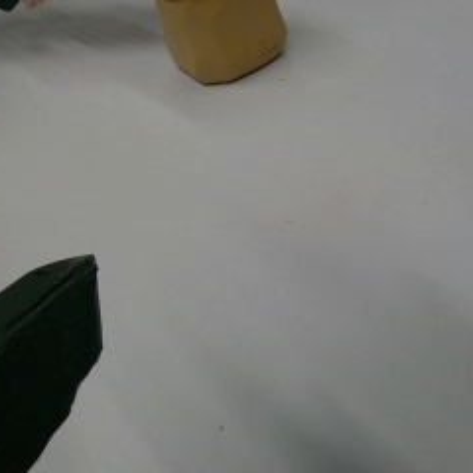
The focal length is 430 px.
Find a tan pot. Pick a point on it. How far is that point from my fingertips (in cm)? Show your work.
Where the fingertips would meet: pixel (299, 261), depth ≈ 11.2 cm
Tan pot: pixel (223, 34), depth ≈ 26.8 cm
Forward = object depth − fingertip depth = 26.8 − 11.2 = 15.6 cm
Right of the fingertips ≈ -3.5 cm
Down from the fingertips ≈ -13.3 cm
Straight-line distance = √(forward² + right² + down²) = √(15.6² + (-3.5)² + (-13.3)²) = 20.8 cm
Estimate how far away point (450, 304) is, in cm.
16.4
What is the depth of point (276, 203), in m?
0.213
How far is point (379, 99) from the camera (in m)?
0.255
